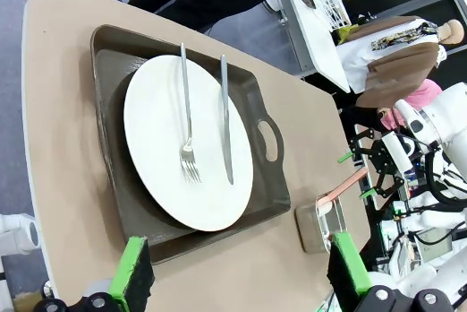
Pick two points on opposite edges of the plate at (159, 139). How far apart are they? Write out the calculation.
True span ≈ 24.7 cm
Edges: (154, 58), (222, 228)
Span in pixels = √((222 − 154)² + (228 − 58)²) = 183 px
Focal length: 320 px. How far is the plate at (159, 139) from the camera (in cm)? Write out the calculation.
Depth = focal length × true span / span in pixels = 320 × 24.7 / 183 = 43.2 cm
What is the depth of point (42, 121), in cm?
28.9
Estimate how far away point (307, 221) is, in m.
0.661
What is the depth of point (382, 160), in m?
0.608
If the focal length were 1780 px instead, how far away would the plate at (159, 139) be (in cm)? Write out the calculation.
Depth = focal length × true span / span in pixels = 1780 × 24.7 / 183 = 240.3 cm
